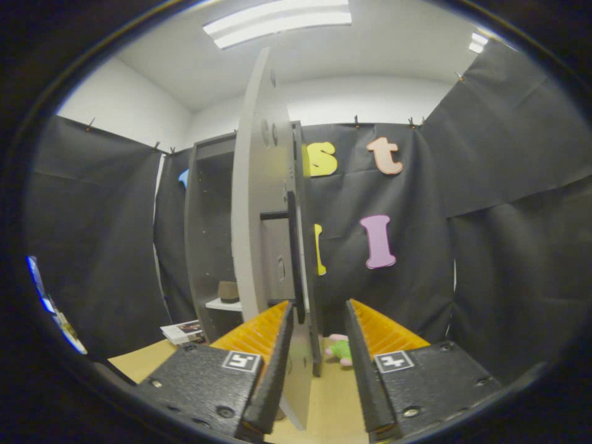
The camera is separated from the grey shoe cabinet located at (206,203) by 26.9 inches.
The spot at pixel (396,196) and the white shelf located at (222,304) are 38.1 inches apart.
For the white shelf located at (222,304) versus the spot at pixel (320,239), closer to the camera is the white shelf located at (222,304).
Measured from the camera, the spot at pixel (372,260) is 37.0 inches away.
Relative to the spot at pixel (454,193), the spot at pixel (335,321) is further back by 7.7 inches.
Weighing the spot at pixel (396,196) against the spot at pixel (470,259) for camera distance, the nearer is the spot at pixel (470,259).
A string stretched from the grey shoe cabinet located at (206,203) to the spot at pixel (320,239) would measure 23.2 inches.
